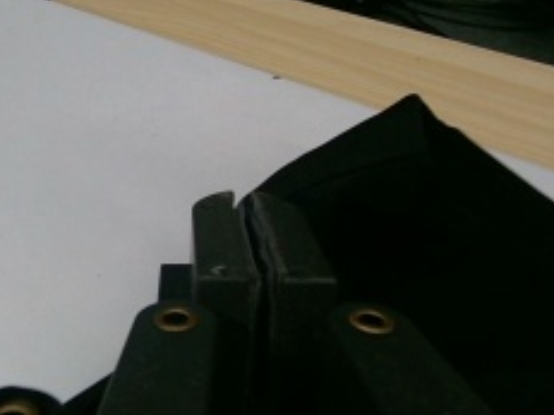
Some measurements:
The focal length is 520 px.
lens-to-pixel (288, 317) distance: 3 inches.
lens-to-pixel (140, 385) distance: 2 inches.
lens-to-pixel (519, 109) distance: 11 inches.
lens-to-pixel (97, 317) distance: 7 inches.
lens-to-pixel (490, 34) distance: 56 inches.
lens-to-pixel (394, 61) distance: 11 inches.
